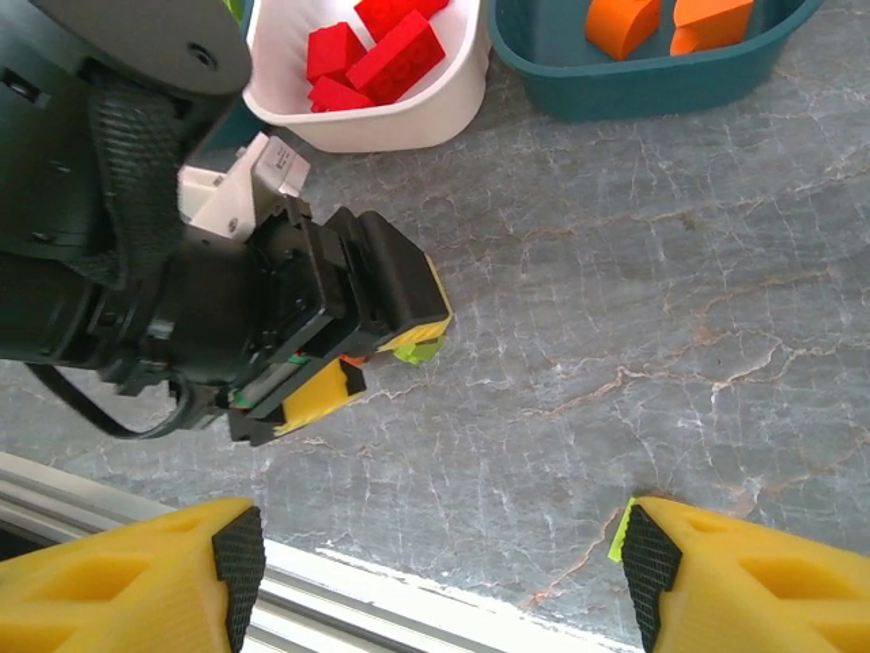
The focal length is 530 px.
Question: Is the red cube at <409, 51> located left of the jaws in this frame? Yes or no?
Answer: yes

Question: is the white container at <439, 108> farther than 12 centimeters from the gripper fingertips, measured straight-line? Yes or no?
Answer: yes

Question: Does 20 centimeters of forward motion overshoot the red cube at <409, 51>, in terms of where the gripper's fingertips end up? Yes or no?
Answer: no

